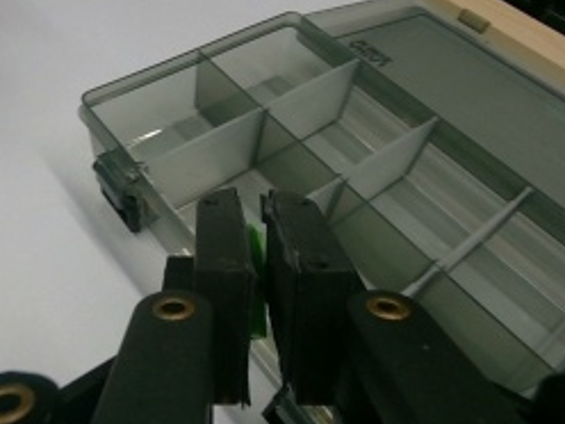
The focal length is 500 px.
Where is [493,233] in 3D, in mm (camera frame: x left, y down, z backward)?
(-93, 10, -237)

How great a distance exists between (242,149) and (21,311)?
0.12m

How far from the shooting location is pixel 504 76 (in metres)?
0.33

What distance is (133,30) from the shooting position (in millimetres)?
301

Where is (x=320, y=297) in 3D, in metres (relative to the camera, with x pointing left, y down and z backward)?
(-0.005, 0.013, -0.077)

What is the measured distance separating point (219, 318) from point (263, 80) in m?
0.23

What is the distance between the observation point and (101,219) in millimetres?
217

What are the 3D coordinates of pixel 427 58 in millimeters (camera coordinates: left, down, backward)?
(-89, -96, -322)

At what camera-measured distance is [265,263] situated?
9.7cm

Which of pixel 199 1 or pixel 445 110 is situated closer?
pixel 445 110

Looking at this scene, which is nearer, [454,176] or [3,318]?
[3,318]

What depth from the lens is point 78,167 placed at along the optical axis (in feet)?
0.76

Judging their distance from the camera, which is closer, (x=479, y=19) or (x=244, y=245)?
(x=244, y=245)

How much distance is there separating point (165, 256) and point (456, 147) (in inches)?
5.47

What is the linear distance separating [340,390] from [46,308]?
15.2 cm

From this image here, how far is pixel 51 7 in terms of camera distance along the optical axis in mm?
301

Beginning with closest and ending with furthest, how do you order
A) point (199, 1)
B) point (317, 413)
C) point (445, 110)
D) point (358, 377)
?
point (358, 377) < point (317, 413) < point (445, 110) < point (199, 1)

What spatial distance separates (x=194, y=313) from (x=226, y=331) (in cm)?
1.0

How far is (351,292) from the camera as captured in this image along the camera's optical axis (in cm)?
7.8

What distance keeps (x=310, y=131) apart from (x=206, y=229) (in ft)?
0.61

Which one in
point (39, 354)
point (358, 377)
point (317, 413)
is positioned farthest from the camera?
point (39, 354)

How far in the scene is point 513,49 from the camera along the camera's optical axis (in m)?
0.34

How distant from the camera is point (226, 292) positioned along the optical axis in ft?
0.25
